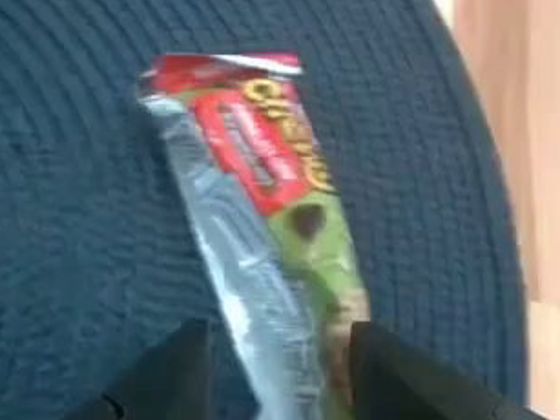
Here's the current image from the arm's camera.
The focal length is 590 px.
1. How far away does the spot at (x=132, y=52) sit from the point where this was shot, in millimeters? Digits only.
147
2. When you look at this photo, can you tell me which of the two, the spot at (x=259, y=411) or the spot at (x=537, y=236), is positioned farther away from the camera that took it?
spot at (x=537, y=236)
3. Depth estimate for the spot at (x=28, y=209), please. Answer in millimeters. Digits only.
127
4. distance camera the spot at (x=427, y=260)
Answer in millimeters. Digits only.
158
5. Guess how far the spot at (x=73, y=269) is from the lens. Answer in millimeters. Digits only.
127
